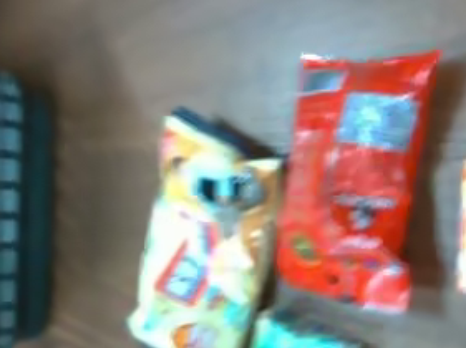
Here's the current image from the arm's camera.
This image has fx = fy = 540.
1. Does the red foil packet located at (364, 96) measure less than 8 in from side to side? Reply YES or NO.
YES
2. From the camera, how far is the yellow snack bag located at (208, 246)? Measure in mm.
About 436 mm.
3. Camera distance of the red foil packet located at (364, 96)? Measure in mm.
About 321 mm.
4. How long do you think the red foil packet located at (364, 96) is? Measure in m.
It comes to about 0.150 m.
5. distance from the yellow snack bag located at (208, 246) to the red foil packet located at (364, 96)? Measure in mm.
They're about 182 mm apart.
